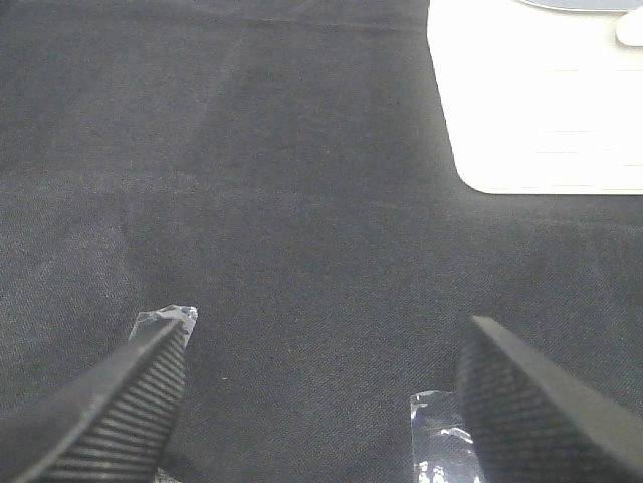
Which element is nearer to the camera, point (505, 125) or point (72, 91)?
point (505, 125)

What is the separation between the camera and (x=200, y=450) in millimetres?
327

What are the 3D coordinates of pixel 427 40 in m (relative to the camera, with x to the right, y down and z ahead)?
(0.132, -0.229, 0.633)

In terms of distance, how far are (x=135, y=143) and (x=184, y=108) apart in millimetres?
70

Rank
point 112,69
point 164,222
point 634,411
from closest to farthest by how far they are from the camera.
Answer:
point 634,411 < point 164,222 < point 112,69

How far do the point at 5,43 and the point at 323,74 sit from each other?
401mm

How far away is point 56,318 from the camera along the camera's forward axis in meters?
0.39

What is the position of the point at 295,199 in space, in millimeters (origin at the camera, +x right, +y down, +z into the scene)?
(-24, -23, 464)

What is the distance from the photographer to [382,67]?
1.963 feet

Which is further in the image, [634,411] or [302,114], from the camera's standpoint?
[302,114]

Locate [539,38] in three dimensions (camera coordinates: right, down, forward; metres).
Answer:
(0.145, -0.124, 0.338)

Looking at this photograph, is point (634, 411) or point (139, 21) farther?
point (139, 21)

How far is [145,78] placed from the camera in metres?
0.58

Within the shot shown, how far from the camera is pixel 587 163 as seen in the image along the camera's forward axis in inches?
16.86

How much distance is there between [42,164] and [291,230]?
0.852 feet

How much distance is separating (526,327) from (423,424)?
0.369ft

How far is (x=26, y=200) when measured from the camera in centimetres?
46.4

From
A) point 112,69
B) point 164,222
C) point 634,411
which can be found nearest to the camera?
point 634,411

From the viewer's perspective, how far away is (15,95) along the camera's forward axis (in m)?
0.57

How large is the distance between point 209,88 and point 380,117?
19.7cm

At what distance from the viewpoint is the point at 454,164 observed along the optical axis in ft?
1.61

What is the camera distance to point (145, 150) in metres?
0.51

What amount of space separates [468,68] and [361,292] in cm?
20.6
